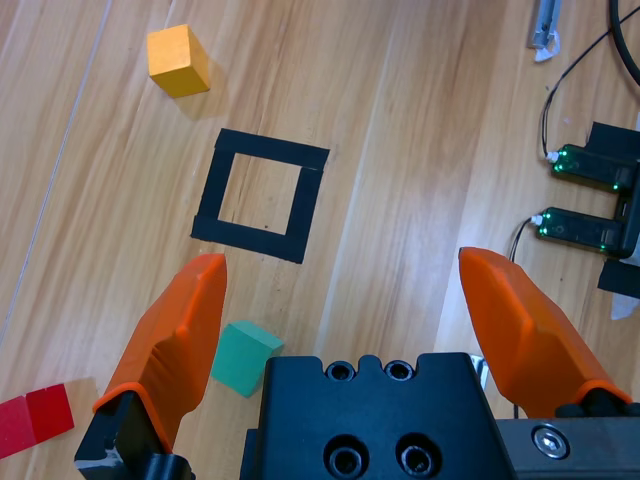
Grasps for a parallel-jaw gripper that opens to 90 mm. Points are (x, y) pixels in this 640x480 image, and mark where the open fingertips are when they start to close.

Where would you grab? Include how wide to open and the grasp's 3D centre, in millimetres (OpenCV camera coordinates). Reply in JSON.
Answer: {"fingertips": [[145, 77], [226, 70]], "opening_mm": 79, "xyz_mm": [-122, -156, 359]}

